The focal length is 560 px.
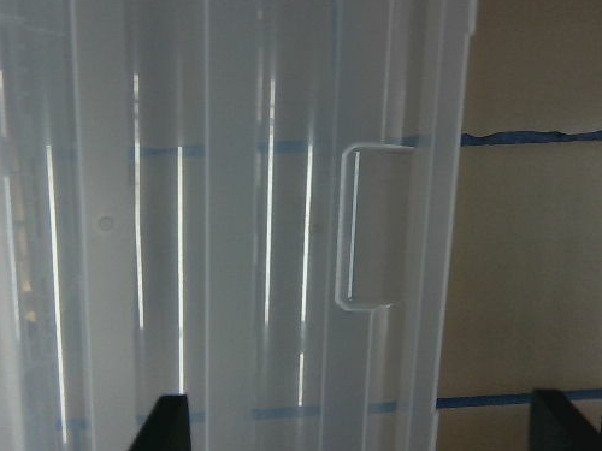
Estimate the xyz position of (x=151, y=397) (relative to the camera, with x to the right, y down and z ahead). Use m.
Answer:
(-0.120, 0.138, 0.458)

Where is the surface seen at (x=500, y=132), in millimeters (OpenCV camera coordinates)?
(160, -74, 439)

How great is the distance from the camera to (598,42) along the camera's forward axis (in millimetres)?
426

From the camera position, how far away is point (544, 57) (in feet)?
1.401

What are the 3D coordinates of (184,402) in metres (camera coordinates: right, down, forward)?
(-0.030, 0.045, 0.146)

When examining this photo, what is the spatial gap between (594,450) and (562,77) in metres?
0.386

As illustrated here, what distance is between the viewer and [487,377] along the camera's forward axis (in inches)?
19.70

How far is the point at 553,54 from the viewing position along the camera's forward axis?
42.7cm

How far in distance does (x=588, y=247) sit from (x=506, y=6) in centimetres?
21.4

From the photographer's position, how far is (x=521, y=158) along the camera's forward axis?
447 mm

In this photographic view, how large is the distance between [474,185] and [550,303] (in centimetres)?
13.1

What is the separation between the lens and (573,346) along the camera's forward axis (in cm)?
49.4

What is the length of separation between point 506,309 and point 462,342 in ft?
0.155

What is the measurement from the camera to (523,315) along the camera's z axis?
1.591 ft

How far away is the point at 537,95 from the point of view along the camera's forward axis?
1.422 feet

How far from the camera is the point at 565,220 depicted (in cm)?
46.3

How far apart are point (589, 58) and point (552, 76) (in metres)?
0.033

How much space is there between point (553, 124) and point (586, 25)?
80 millimetres
